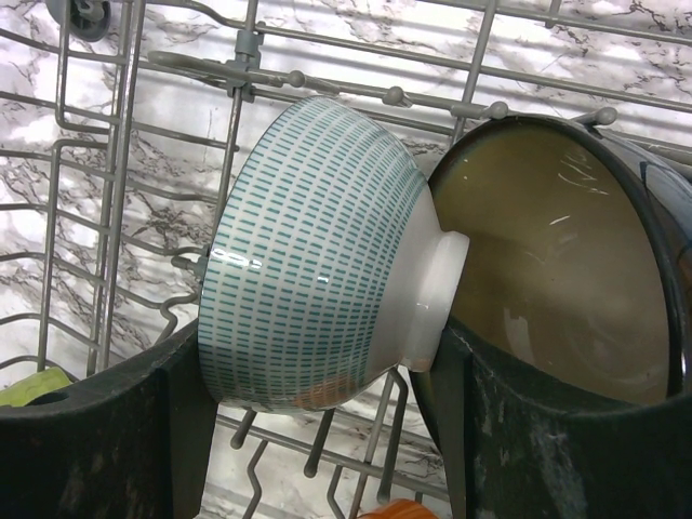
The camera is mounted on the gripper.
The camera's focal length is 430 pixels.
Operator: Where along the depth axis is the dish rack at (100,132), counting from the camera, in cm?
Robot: Somewhere near 25.8 centimeters.
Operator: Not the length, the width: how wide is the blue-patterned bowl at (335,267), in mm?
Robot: That'd be about 69 millimeters.
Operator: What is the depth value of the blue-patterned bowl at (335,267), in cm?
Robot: Looks like 11.3 centimeters.
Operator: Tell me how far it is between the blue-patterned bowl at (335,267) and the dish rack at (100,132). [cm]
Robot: Estimated: 22.4 centimeters.
